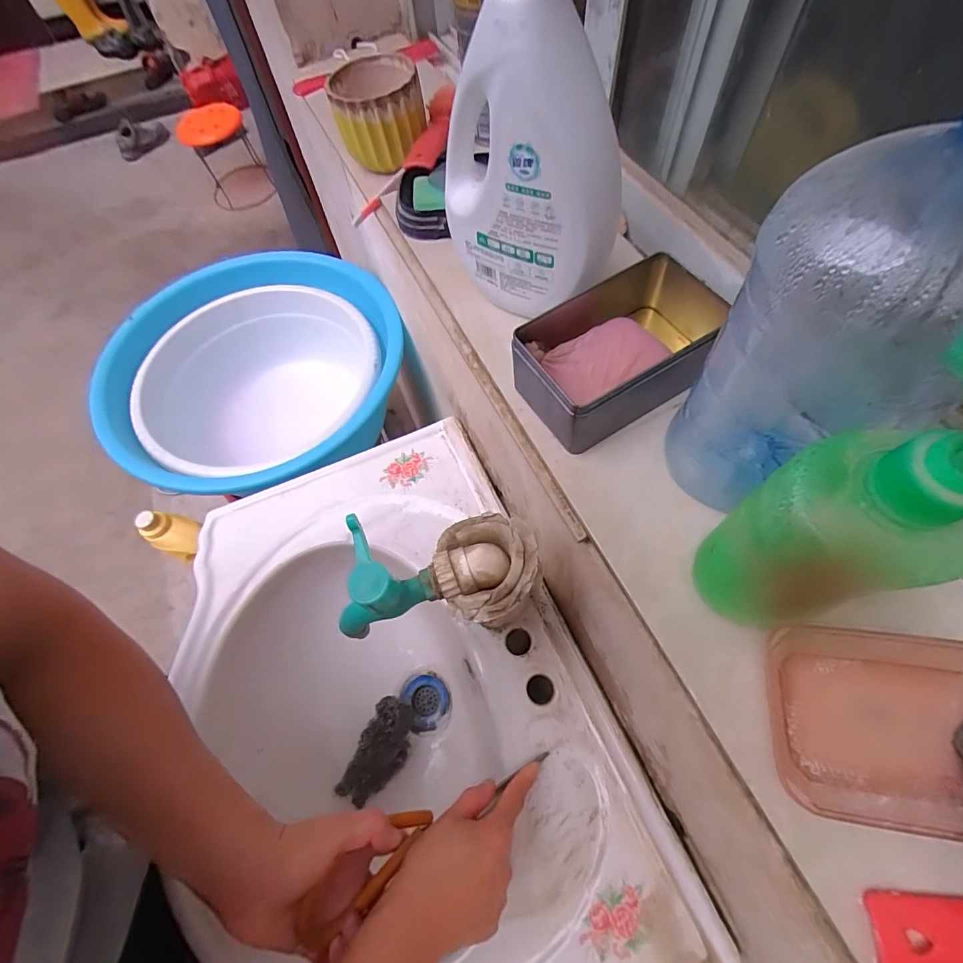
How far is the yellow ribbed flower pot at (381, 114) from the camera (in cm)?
50.3
